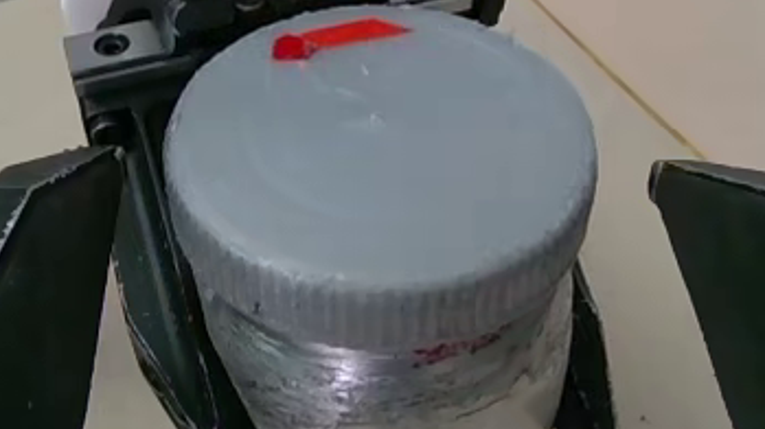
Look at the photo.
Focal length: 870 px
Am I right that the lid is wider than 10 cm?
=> no
